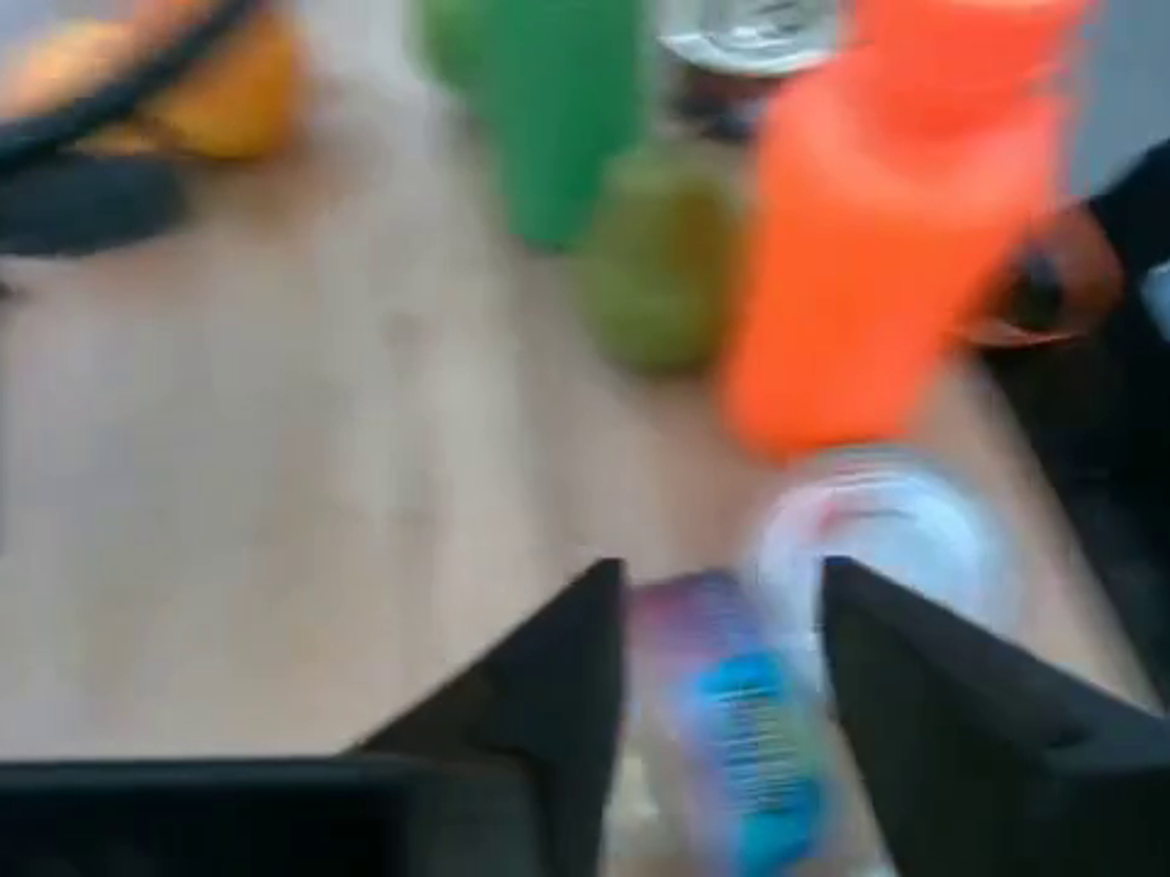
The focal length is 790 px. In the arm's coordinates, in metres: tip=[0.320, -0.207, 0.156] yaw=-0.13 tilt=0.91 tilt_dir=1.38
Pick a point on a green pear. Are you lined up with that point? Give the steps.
Green pear: pixel (654, 278)
Spot straight below the gripper: (642, 779)
Gap right in the image ≈ -0.002 m
Gap up in the image ≈ 0.145 m
Image right, in the arm's axes = (cos(yaw), sin(yaw)) = (cos(-0.13), sin(-0.13)) = (0.992, -0.130)
Image up, in the arm's axes = (-sin(yaw), cos(yaw)) = (0.130, 0.992)
Move = gap right × image right + gap up × image up = -0.002 × (0.992, -0.130) + 0.145 × (0.130, 0.992) = (0.017, 0.144) m
Goal = tip + move = (0.320, -0.207) + (0.017, 0.144) = (0.337, -0.063) m
Distance to move = √(0.017² + 0.144²) = 0.145 m
Lined up (within 0.02 m)? 0.145 ≥ 0.02, so no
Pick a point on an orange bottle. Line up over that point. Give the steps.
Orange bottle: pixel (898, 208)
Spot straight below the gripper: (642, 779)
Gap right in the image ≈ 0.048 m
Gap up in the image ≈ 0.101 m
Image right, in the arm's axes = (cos(yaw), sin(yaw)) = (cos(-0.13), sin(-0.13)) = (0.992, -0.130)
Image up, in the arm's axes = (-sin(yaw), cos(yaw)) = (0.130, 0.992)
Move = gap right × image right + gap up × image up = 0.048 × (0.992, -0.130) + 0.101 × (0.130, 0.992) = (0.061, 0.094) m
Goal = tip + move = (0.320, -0.207) + (0.061, 0.094) = (0.381, -0.113) m
Distance to move = √(0.061² + 0.094²) = 0.112 m
Lined up to begin with (within 0.02 m)? 0.112 ≥ 0.02, so no
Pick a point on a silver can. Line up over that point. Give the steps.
Silver can: pixel (873, 542)
Spot straight below the gripper: (642, 779)
Gap right in the image ≈ 0.069 m
Gap up in the image ≈ 0.065 m
Image right, in the arm's axes = (cos(yaw), sin(yaw)) = (cos(-0.13), sin(-0.13)) = (0.992, -0.130)
Image up, in the arm's axes = (-sin(yaw), cos(yaw)) = (0.130, 0.992)
Move = gap right × image right + gap up × image up = 0.069 × (0.992, -0.130) + 0.065 × (0.130, 0.992) = (0.077, 0.056) m
Goal = tip + move = (0.320, -0.207) + (0.077, 0.056) = (0.397, -0.151) m
Distance to move = √(0.077² + 0.056²) = 0.095 m
Lined up to begin with (within 0.02 m)? 0.095 ≥ 0.02, so no
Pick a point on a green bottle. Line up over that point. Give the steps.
Green bottle: pixel (556, 98)
Spot straight below the gripper: (642, 779)
Gap right in the image ≈ -0.038 m
Gap up in the image ≈ 0.207 m
Image right, in the arm's axes = (cos(yaw), sin(yaw)) = (cos(-0.13), sin(-0.13)) = (0.992, -0.130)
Image up, in the arm's axes = (-sin(yaw), cos(yaw)) = (0.130, 0.992)
Move = gap right × image right + gap up × image up = -0.038 × (0.992, -0.130) + 0.207 × (0.130, 0.992) = (-0.011, 0.210) m
Goal = tip + move = (0.320, -0.207) + (-0.011, 0.210) = (0.309, 0.003) m
Distance to move = √((-0.011)² + 0.210²) = 0.210 m
Lined up to begin with (within 0.02 m)? 0.210 ≥ 0.02, so no
